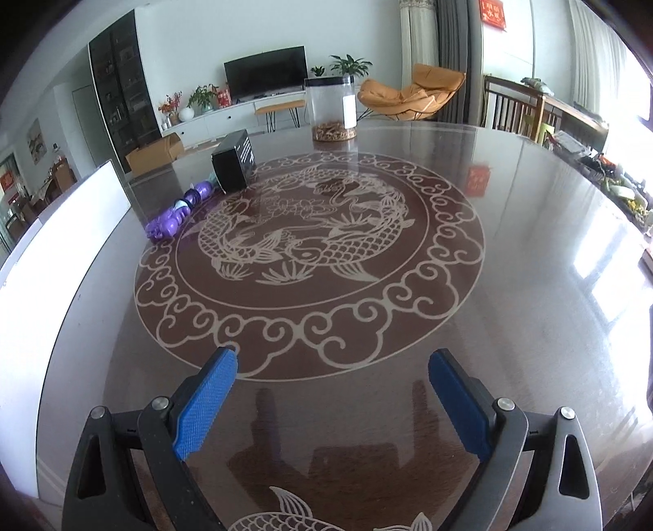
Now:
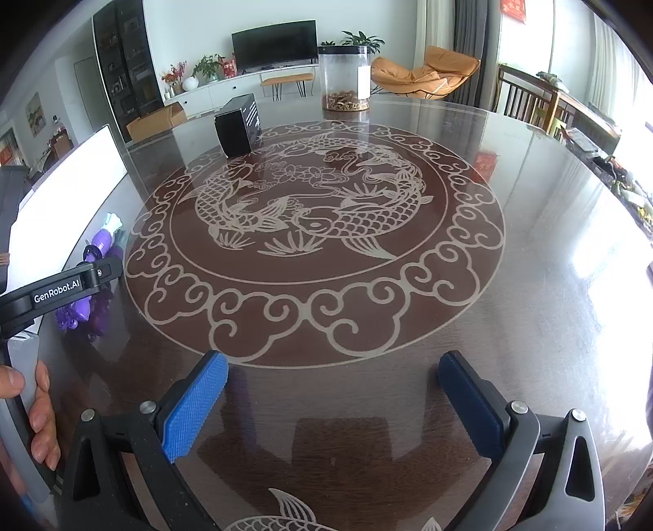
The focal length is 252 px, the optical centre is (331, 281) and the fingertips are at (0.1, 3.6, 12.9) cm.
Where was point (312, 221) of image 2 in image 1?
[303, 251]
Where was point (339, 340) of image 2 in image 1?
[329, 355]
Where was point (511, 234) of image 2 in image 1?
[490, 247]
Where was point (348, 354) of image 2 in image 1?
[336, 366]
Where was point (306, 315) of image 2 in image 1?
[299, 334]
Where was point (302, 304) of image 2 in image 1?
[295, 326]
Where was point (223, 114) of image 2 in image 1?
[219, 152]
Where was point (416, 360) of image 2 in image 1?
[398, 369]
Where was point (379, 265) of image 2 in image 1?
[364, 288]
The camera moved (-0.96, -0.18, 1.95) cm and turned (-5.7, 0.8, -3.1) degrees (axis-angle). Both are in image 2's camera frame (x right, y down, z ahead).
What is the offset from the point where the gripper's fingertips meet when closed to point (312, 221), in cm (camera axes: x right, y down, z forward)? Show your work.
Match in image 1: (303, 251)
Lens distortion: too large to triangulate
Depth ≈ 18.2 cm
Right of the camera = (x - centre x) × depth / focal length = (312 - 331) × 18.2 / 252 = -1.4 cm
Down from the camera = (y - centre y) × depth / focal length = (221 - 281) × 18.2 / 252 = -4.3 cm
Offset = (right, down, depth) - fingertips = (-1.4, -4.3, 18.2) - (0.1, 3.6, 12.9) = (-1.5, -7.9, 5.3) cm
Between the fingers? no
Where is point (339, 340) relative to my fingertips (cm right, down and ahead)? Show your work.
Match in image 1: (329, 355)
Lens distortion: small
With the camera's turn undone = (329, 355) rotated by (5.7, -0.8, 3.1) degrees = (322, 328)
Disparity in x = 322 - 339 = -17 px
Pixels from centre = 322 - 331 = -9 px
Depth = (focal length × move right - pixels from centre × move ahead) / disparity = (252 × (-0.96) - (-9) × 1.95) / (-17) = (-241.92 - (-17.55)) / (-17) = -224.37 / (-17) = 13.2 cm
Right of the camera = (x - centre x) × depth / focal length = (339 - 331) × 13.2 / 252 = 0.4 cm
Down from the camera = (y - centre y) × depth / focal length = (340 - 281) × 13.2 / 252 = 3.1 cm
Offset = (right, down, depth) - fingertips = (0.4, 3.1, 13.2) - (0.1, 3.6, 12.9) = (0.3, -0.5, 0.3) cm
Between the fingers? yes
